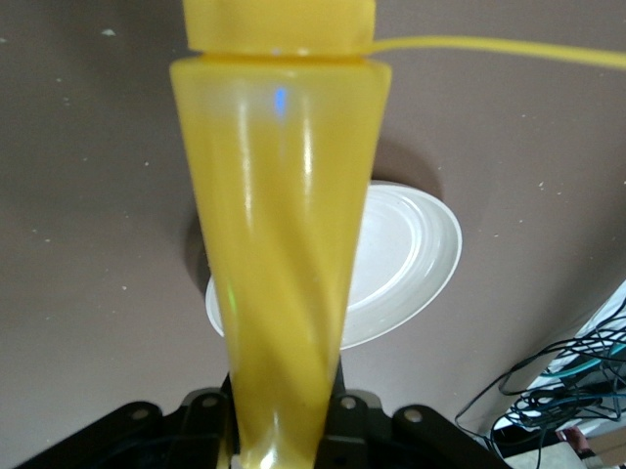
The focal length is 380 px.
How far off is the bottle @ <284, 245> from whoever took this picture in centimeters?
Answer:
approx. 10.0 cm
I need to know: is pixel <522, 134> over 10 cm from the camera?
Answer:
yes
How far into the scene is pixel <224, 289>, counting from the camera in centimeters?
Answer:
approx. 10.1 cm
